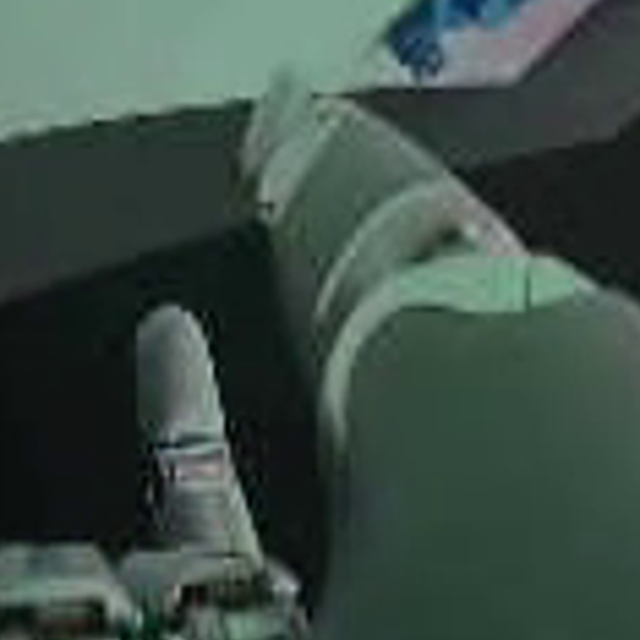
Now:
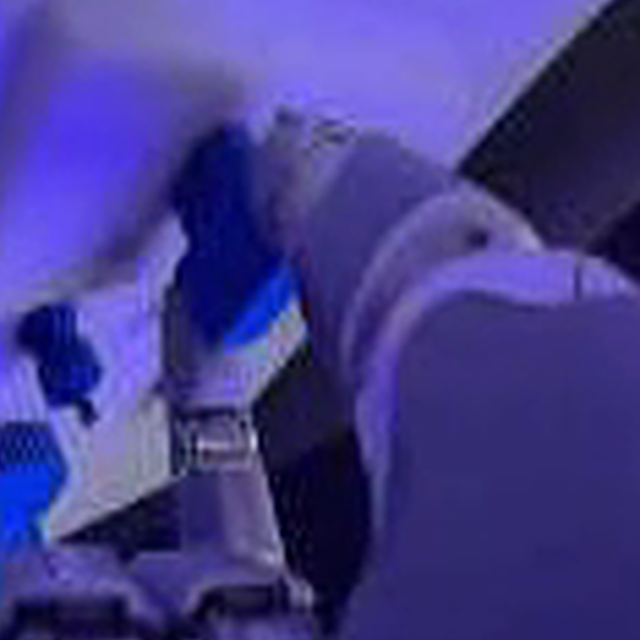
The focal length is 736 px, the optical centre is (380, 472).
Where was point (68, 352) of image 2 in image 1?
out of view
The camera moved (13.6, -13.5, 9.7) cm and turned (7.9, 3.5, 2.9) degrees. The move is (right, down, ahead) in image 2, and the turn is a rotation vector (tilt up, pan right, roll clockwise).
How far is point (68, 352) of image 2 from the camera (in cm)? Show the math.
Match in image 1: out of view, so can't triangulate
Depth ≈ 14.6 cm
